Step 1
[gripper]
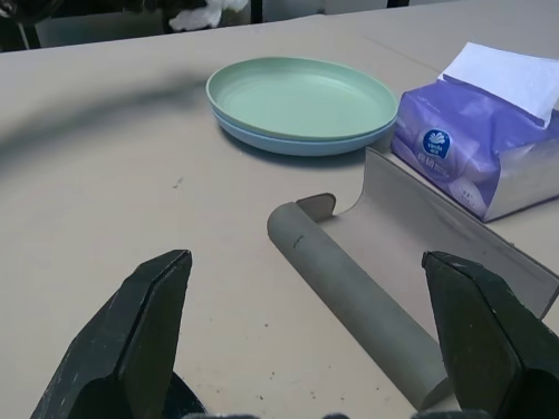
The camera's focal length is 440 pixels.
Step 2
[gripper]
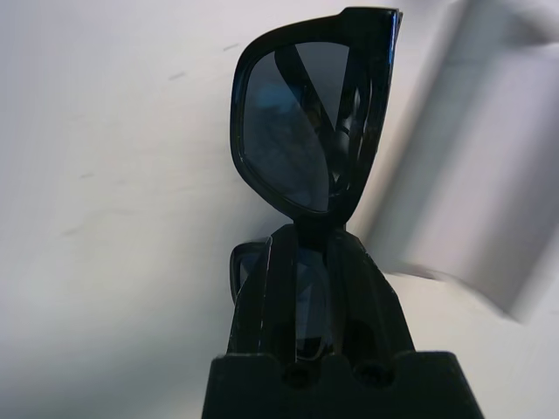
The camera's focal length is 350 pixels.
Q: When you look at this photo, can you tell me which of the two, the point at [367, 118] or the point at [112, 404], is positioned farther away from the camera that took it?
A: point at [112, 404]
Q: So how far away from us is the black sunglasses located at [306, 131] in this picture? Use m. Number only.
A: 0.111
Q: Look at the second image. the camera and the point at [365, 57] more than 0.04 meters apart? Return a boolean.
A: true
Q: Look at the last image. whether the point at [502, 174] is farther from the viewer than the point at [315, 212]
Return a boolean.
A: true
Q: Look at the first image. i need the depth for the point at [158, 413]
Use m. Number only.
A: 0.094
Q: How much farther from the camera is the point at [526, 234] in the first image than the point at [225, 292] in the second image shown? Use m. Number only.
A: 0.119
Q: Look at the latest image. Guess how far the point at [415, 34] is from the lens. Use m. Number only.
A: 0.180
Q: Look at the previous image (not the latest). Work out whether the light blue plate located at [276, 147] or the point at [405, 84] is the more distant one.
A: point at [405, 84]
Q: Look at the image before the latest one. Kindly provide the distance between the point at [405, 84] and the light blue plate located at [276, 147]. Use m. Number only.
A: 0.255
